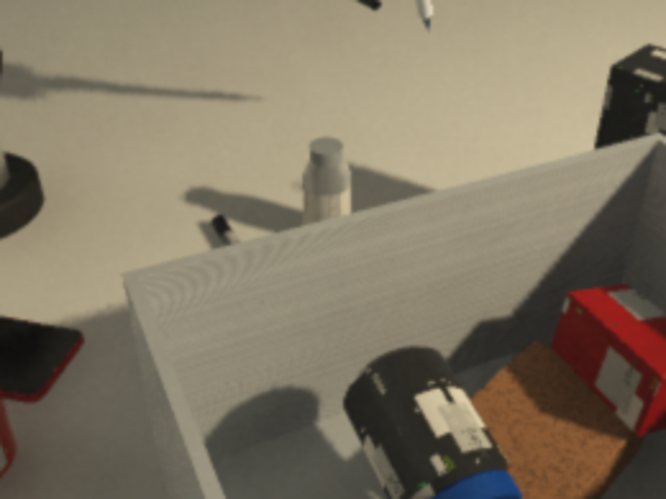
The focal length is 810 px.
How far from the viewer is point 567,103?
96.9 cm

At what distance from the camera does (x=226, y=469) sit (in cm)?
54.7

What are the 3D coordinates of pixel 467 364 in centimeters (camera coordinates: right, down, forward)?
(10.3, 8.6, 61.3)

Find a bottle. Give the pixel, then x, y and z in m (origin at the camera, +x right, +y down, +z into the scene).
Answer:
(326,182), at (-0.004, -0.059, 0.704)

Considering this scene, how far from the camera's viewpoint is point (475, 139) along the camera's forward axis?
901 mm

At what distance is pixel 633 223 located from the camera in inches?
23.69

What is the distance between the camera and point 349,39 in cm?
112.7

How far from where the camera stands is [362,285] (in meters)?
0.518

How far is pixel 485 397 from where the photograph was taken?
53.6 centimetres

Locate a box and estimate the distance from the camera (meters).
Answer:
(636, 359), 0.494 meters

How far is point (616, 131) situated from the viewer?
0.619 metres
